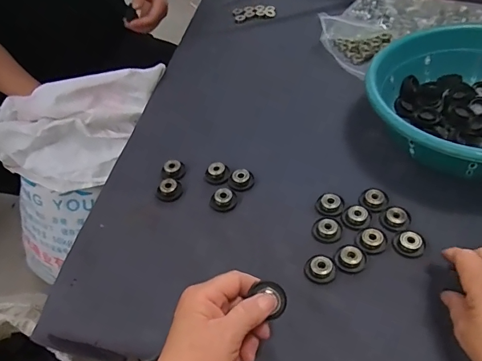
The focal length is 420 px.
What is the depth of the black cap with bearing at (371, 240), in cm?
44.8
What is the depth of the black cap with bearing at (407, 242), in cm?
44.2
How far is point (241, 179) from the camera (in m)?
0.518
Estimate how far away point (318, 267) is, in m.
0.427
